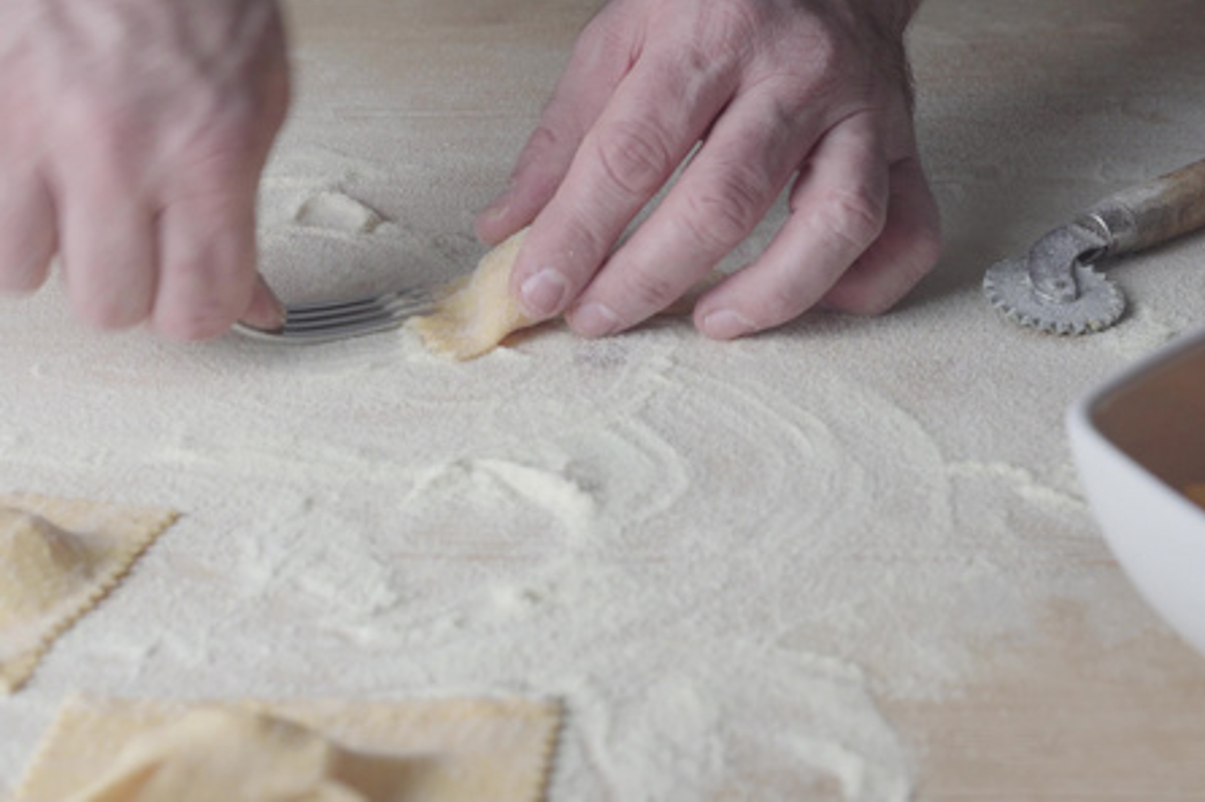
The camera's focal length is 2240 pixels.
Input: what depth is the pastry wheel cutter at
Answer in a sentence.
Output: The photo places the pastry wheel cutter at a depth of 672 mm.
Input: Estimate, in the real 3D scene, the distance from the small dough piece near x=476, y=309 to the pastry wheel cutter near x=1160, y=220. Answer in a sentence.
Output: Measured point to point, the small dough piece near x=476, y=309 and the pastry wheel cutter near x=1160, y=220 are 207 mm apart.
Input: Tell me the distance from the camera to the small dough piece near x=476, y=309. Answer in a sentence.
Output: The camera sees the small dough piece near x=476, y=309 at a depth of 632 mm.
